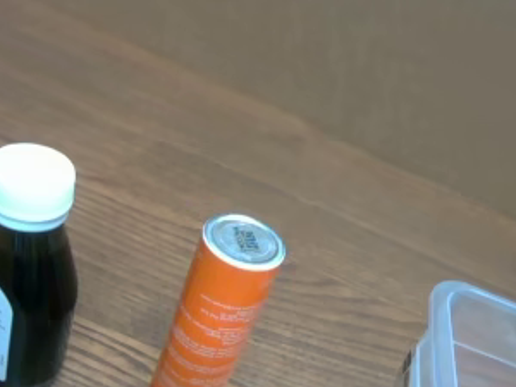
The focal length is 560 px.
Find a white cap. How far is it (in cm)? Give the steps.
Position in the image: (31, 171)
Opposite edges: (30, 143), (30, 231)
Size in pixels = 231 - 143 = 88 px
True size ~ 3.5 cm
Distance from the camera = focal length * true size / size in pixels = 560 * 3.5 / 88 = 22.3 cm
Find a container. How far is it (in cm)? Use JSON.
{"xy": [504, 365], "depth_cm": 29.6}
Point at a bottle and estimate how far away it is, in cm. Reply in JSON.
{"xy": [19, 282], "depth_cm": 21.5}
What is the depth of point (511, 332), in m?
0.282
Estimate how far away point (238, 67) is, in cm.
60.0
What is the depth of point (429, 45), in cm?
55.1
